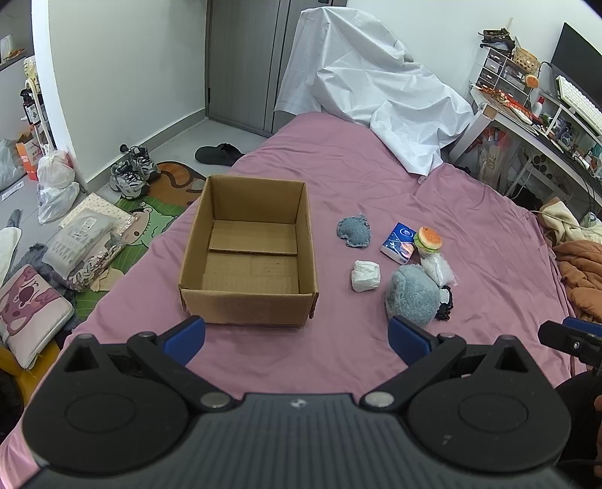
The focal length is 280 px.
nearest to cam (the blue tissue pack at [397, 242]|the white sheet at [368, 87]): blue tissue pack
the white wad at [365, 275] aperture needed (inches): 1.8
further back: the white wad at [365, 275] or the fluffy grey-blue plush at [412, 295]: white wad
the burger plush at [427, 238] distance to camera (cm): 44.4
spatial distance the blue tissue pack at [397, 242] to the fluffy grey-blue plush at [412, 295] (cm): 14.5
